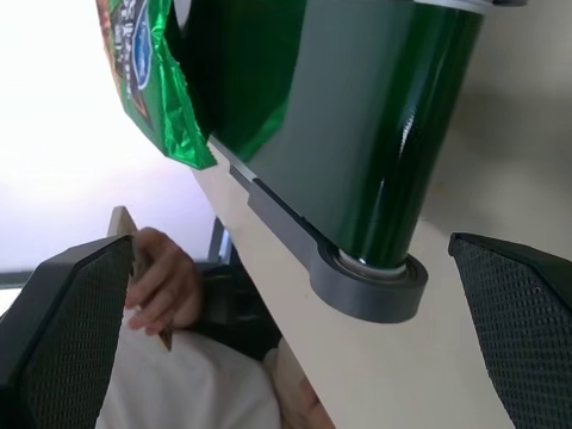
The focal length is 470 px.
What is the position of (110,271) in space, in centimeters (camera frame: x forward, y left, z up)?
(8.8, 3.4, -1.1)

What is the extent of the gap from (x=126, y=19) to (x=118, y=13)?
2.0cm

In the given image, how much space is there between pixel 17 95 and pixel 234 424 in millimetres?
705

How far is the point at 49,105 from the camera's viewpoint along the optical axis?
2.872 ft

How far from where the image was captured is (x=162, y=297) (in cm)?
55.9

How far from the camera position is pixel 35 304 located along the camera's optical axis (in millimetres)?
66

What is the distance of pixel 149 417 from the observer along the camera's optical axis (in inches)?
24.05

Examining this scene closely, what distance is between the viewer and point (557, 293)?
0.239 feet

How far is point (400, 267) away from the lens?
130 millimetres

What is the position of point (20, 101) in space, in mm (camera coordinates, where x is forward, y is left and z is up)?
(850, 507, 215)

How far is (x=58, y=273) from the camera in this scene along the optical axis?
0.239 ft

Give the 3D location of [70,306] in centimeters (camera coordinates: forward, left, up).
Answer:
(6.9, 3.3, -1.4)

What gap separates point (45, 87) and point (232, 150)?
79.6 cm

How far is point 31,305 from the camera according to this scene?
2.59 inches

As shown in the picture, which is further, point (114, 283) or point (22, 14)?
point (22, 14)

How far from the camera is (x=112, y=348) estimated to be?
0.089 m

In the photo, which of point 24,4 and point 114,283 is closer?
point 114,283

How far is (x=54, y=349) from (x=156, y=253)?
1.663ft

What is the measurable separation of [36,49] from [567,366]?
3.130ft

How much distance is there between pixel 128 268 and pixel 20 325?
38 mm
